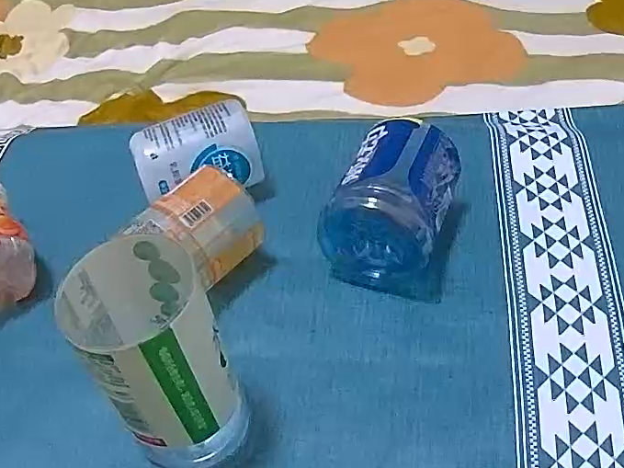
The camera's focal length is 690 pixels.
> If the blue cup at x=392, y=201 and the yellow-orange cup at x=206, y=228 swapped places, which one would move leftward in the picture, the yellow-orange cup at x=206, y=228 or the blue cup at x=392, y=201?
the blue cup
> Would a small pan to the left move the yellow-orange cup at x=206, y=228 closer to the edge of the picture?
no
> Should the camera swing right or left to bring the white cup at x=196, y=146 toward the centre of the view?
left
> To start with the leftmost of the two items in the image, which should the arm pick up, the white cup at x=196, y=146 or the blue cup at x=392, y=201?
the white cup
